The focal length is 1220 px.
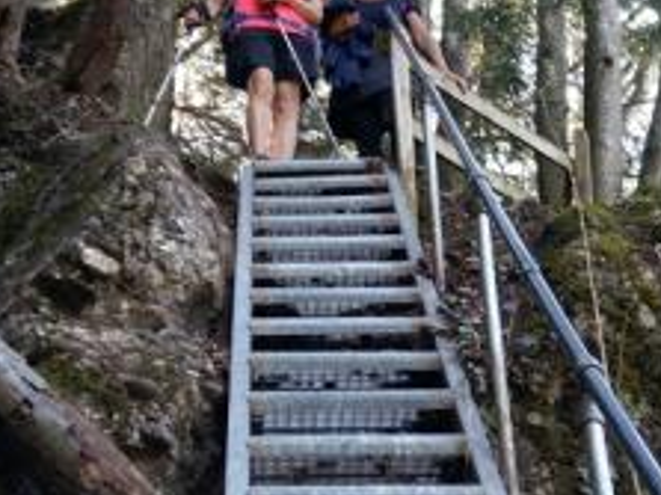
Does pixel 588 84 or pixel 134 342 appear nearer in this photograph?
pixel 134 342

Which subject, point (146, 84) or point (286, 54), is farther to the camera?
point (146, 84)

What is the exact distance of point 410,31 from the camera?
7346mm

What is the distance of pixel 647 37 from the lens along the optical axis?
8.30 metres

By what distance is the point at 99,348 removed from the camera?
16.0 feet

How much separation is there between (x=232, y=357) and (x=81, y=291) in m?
0.81

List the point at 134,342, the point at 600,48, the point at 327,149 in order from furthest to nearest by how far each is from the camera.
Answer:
1. the point at 327,149
2. the point at 600,48
3. the point at 134,342

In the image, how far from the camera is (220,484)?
15.5ft

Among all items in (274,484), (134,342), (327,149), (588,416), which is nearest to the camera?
(588,416)

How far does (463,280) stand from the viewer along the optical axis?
6.32 m

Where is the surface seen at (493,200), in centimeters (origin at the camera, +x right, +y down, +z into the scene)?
(61, -18, 457)

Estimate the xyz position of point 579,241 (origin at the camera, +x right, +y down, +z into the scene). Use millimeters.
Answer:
(1228, -31, 6022)

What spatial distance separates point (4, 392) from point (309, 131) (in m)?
9.19

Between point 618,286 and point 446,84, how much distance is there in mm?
1759

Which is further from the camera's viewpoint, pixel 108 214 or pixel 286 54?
pixel 286 54

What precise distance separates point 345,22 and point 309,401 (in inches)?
144

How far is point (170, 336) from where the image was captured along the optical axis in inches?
207

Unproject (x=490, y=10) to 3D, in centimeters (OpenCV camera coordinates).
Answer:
(141, -210, 1074)

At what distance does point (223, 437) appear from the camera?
16.1 feet

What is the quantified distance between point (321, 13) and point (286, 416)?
360cm

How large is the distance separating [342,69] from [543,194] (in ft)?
6.33

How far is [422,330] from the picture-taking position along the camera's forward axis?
16.9ft

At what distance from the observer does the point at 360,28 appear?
7.59 m
